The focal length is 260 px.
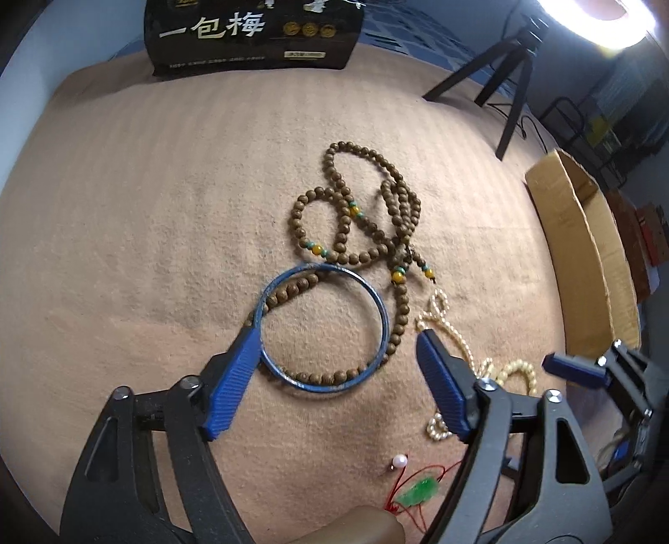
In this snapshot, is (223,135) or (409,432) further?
(223,135)

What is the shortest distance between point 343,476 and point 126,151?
0.276 meters

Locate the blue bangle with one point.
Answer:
(322, 331)

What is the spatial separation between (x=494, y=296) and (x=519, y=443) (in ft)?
0.423

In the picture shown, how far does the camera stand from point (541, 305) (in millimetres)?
178

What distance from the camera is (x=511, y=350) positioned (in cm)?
15.5

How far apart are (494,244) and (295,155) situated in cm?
17.6

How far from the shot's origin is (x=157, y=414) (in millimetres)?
57

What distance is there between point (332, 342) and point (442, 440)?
97 mm

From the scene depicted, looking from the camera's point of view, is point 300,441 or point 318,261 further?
point 318,261

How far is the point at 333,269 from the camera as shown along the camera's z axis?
0.474ft

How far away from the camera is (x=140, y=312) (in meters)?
0.113

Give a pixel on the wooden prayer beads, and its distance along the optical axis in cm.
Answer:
(364, 209), 16.8 cm

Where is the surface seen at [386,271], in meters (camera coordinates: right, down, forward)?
(0.032, 0.005, 0.155)

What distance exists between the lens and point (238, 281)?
13.4cm

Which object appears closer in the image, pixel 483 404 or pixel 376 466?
pixel 483 404

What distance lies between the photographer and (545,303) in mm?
180

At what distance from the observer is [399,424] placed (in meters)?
0.122

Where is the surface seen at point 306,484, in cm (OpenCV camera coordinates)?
(-1.5, 11.8, 10.0)

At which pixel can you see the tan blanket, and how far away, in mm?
(146, 229), 130 mm
